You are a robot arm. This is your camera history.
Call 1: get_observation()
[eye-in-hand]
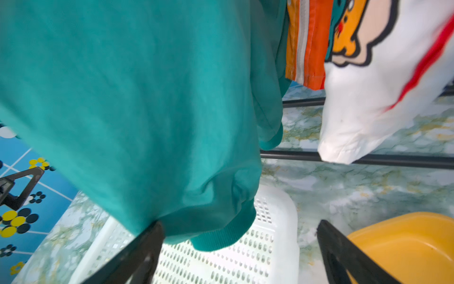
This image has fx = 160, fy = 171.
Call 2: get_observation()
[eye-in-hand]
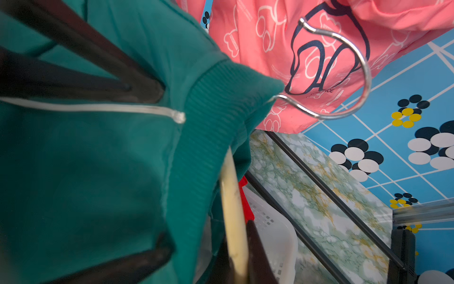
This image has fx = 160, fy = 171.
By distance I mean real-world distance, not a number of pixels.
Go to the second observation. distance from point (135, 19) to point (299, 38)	169 mm
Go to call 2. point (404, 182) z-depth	461 mm
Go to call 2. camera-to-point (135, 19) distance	83 mm
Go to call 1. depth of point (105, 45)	52 mm
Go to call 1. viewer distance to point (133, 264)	72 mm
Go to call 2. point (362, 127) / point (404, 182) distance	216 mm
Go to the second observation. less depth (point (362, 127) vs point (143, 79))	Point (143, 79)
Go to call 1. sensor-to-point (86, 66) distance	52 mm
